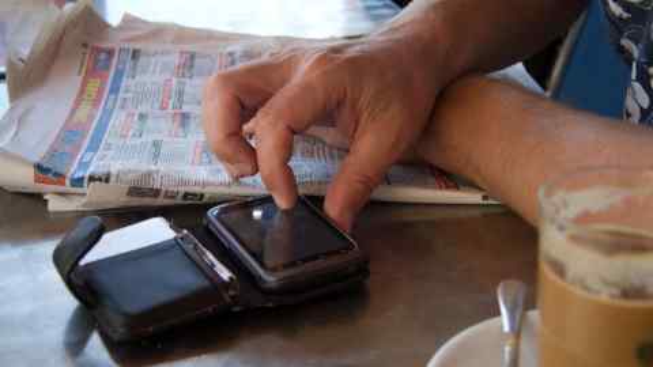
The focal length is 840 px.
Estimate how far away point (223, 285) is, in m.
0.59
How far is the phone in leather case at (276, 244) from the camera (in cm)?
64.0
